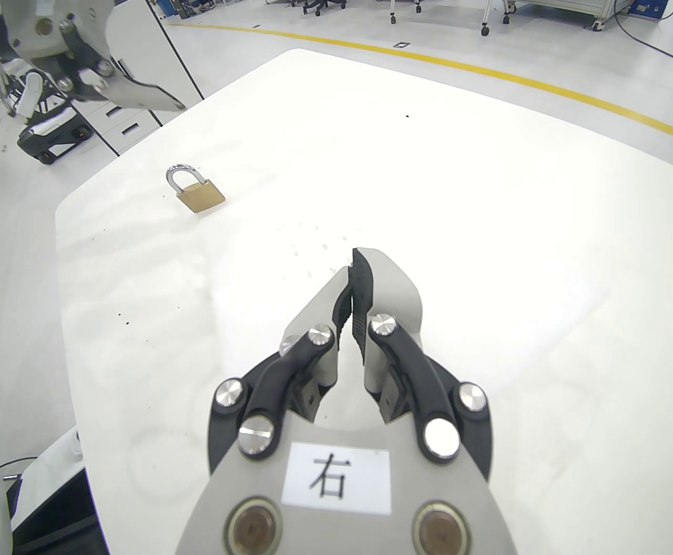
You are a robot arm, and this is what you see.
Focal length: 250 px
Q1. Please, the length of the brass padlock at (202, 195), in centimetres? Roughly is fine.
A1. 6cm

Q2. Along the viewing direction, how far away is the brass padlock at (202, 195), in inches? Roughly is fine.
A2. 12in

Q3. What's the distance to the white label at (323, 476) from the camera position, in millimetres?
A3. 51mm

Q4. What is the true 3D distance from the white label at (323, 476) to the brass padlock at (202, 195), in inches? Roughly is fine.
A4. 13in

